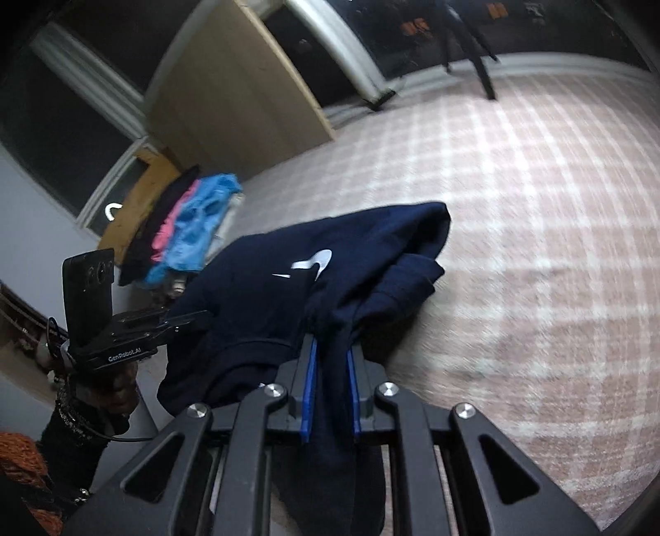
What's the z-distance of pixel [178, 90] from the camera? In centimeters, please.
42 cm
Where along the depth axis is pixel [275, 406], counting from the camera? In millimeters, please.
71 mm
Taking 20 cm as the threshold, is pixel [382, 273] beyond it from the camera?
no
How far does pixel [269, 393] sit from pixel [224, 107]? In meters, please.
0.61 m
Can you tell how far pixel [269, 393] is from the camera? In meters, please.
0.07 m
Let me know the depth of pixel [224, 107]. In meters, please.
0.45 m
